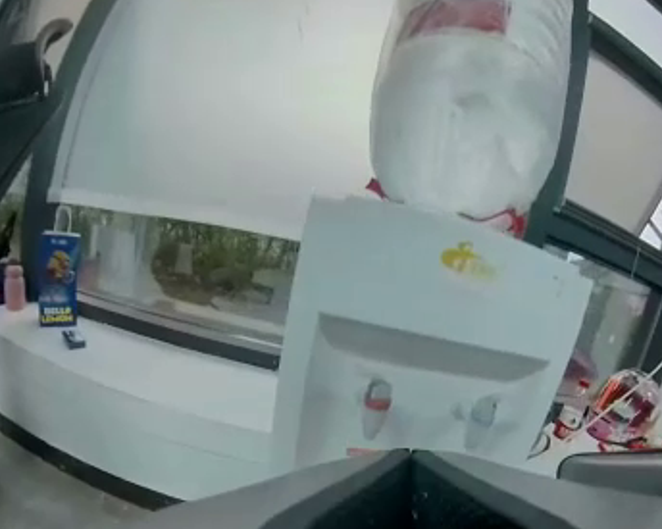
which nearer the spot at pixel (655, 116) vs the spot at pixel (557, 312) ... spot at pixel (557, 312)
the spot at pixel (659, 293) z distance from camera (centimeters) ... 76
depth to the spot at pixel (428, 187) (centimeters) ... 31
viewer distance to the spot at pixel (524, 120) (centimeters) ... 26
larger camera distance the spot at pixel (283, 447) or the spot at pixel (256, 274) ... spot at pixel (256, 274)
